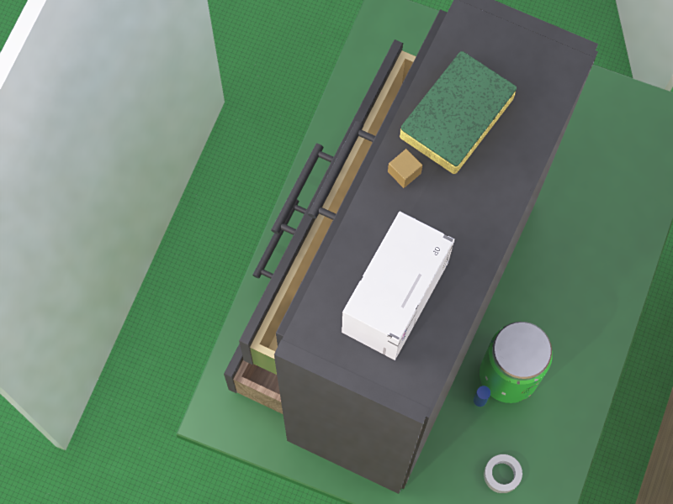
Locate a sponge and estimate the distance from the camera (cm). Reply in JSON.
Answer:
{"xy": [458, 112], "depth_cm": 146.9}

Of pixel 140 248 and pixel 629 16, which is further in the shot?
pixel 629 16

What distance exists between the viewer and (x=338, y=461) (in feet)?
6.020

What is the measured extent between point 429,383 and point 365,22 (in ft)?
2.723

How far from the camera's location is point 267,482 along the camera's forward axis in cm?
253.7

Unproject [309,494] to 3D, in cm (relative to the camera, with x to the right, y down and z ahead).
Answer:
(-5.1, 44.8, 253.1)

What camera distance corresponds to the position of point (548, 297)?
1.941 meters

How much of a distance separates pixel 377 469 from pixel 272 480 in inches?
32.00

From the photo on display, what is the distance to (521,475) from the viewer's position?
184.2 cm

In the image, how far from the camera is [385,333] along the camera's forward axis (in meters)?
1.338

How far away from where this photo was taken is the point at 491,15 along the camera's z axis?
1.537 meters

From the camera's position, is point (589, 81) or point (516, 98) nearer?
point (516, 98)

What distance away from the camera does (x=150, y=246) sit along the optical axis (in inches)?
102.97

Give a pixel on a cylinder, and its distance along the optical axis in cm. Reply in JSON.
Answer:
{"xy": [481, 396], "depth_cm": 184.5}

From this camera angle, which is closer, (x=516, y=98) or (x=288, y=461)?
(x=516, y=98)

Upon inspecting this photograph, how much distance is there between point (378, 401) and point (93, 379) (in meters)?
1.273

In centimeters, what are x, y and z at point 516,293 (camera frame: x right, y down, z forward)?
(25.6, 5.9, 194.3)

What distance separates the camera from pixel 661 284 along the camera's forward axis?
8.737 feet

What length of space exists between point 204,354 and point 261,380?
2.456 feet
